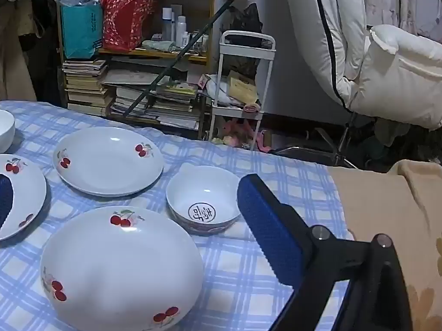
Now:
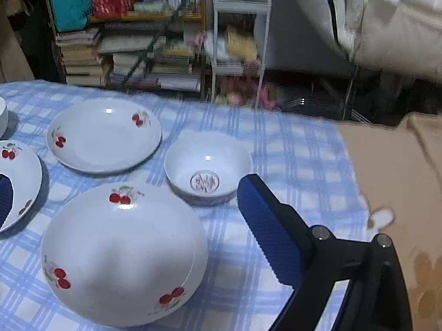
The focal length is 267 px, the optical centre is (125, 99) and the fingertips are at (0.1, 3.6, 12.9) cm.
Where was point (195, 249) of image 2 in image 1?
[191, 273]
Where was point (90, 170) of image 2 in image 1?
[93, 192]
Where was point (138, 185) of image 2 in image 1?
[139, 210]
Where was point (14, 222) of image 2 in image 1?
[13, 233]
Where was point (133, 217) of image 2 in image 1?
[133, 239]
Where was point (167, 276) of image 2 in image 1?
[163, 296]
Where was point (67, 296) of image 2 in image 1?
[62, 309]
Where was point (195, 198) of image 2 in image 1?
[193, 225]
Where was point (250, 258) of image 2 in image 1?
[242, 284]
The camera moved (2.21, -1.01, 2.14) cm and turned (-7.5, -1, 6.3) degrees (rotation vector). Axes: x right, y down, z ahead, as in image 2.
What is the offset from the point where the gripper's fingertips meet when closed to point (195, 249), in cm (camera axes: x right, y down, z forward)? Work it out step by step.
In image 1: (191, 273)
Lens distortion: too large to triangulate
Depth ≈ 26.4 cm
Right of the camera ≈ 8.1 cm
Down from the camera ≈ 17.2 cm
From the fingertips = (right, down, depth) - fingertips = (8.1, 17.2, 26.4) - (0.1, 3.6, 12.9) = (8.0, 13.6, 13.5) cm
Would the fingertips close on that exact spot? no
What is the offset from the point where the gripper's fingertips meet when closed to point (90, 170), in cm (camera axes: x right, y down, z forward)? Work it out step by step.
In image 1: (93, 192)
Lens distortion: small
Without the rotation = (93, 192) rotated by (7.5, 1, -6.3) degrees = (107, 157)
Parallax in x = 107 - 90 = 17 px
Pixels from centre = 107 - 125 = -18 px
Depth = (focal length × move right - pixels from centre × move ahead) / parallax = (267 × 2.21 - (-18) × 2.14) / 17 = (590.07 - (-38.52)) / 17 = 628.59 / 17 = 37.0 cm
Right of the camera ≈ -5.0 cm
Down from the camera ≈ 10.1 cm
From the fingertips = (right, down, depth) - fingertips = (-5.0, 10.1, 37.0) - (0.1, 3.6, 12.9) = (-5.1, 6.5, 24.1) cm
Would the fingertips close on that exact spot? no
